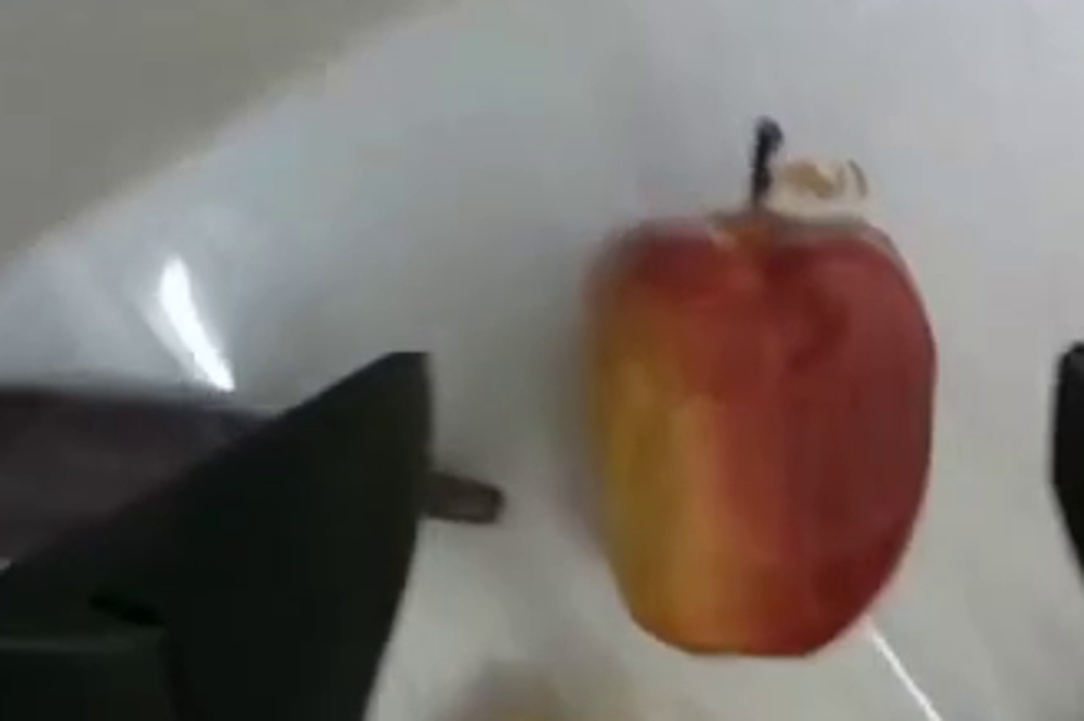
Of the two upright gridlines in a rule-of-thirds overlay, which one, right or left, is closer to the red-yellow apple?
right

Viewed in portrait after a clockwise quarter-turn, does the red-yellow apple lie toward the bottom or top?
bottom

